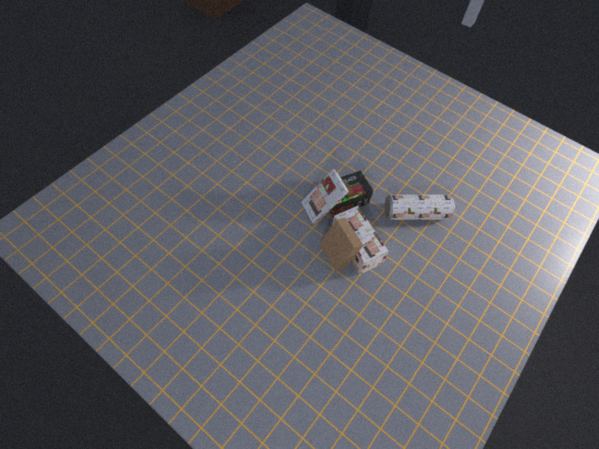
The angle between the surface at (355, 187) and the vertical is 90°.
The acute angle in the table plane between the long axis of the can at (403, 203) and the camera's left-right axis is 2°.
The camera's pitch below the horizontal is 59°.
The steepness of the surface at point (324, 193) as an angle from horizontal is 51°.
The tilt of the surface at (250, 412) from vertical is 90°.
